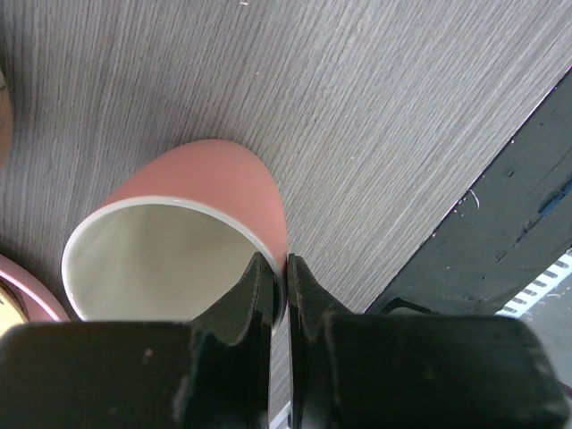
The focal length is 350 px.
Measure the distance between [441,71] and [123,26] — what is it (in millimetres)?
168

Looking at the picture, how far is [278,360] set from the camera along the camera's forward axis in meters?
0.320

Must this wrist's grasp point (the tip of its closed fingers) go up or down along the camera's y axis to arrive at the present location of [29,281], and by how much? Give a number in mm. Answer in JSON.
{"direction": "down", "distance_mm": 25}

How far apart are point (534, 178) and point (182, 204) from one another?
230 mm

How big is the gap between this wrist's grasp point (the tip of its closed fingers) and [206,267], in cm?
6.1

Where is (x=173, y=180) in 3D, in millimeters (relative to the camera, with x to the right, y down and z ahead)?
(-40, -13, 124)

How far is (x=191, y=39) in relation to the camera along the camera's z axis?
6.98 inches

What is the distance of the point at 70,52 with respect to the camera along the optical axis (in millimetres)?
177

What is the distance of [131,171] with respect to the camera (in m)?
0.214

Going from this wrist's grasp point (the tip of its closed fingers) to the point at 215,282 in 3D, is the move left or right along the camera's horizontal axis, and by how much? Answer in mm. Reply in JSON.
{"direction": "left", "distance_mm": 34}

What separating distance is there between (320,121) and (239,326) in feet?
0.508

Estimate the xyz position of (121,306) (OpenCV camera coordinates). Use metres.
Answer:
(-0.072, 0.039, 0.153)

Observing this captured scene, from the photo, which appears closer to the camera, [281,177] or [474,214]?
[281,177]

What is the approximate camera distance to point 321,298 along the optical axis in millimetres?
92

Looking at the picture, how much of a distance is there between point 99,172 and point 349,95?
156mm

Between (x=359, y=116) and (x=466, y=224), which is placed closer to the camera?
(x=359, y=116)

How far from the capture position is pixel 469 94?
0.653ft

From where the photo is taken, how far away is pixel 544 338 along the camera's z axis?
319mm

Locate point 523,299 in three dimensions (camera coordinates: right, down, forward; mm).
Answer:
(198, 70, 290)

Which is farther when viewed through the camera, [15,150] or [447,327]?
[15,150]

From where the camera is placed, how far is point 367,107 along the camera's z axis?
20.0 centimetres

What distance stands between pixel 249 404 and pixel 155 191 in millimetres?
76

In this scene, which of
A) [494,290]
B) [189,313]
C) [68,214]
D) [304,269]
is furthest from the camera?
[494,290]

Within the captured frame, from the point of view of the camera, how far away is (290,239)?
0.812 ft

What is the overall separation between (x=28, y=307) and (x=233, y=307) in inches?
8.88

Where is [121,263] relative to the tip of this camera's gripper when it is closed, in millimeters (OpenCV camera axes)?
(-72, 3, 9)

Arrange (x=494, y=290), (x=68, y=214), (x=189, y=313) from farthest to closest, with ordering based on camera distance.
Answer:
(x=494, y=290) > (x=68, y=214) > (x=189, y=313)
